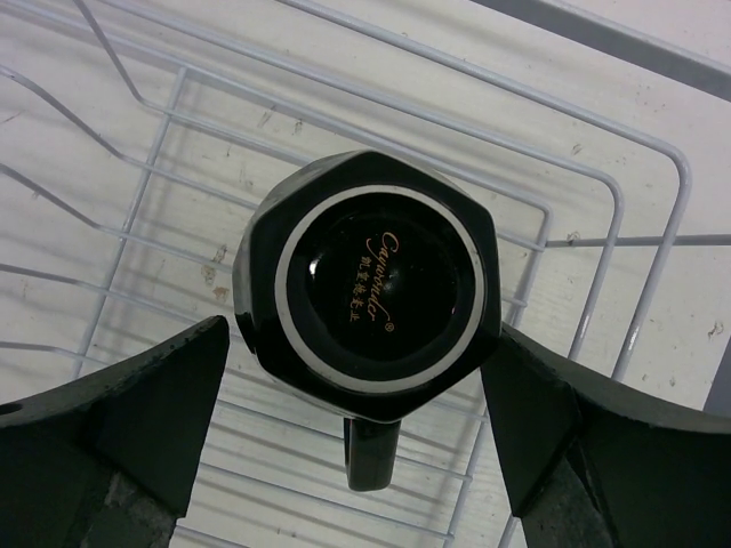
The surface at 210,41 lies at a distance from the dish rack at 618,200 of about 21.4cm.
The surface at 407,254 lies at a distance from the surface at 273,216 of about 3.4cm.
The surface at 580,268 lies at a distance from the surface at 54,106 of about 27.9cm.
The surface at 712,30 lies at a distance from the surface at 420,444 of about 26.1cm.
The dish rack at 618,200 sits 20.8cm from the camera.
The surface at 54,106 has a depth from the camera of 22.1cm.
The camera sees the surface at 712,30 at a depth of 22.8cm.
